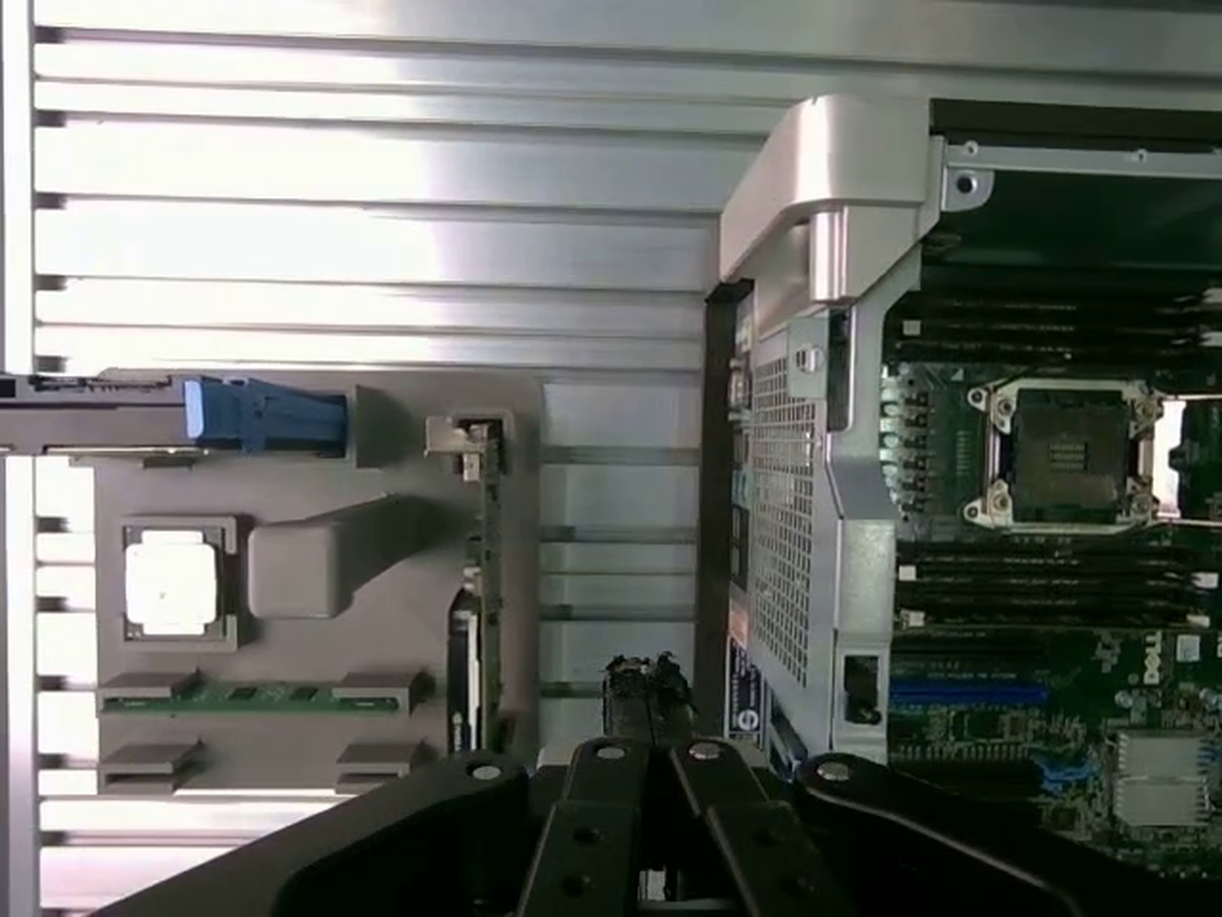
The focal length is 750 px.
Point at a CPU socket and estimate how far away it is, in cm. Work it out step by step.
Position in the image: (1072, 440)
Edge pixels: (986, 453), (1152, 459)
Size in the image = sqrt((1152 - 986)^2 + (459 - 453)^2) = 166 px
Real size: about 8.2 cm
Distance = focal length * real size / size in the image = 750 * 8.2 / 166 = 37.0 cm
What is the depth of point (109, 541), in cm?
36.3
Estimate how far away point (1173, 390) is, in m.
0.364
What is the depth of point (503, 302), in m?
0.375
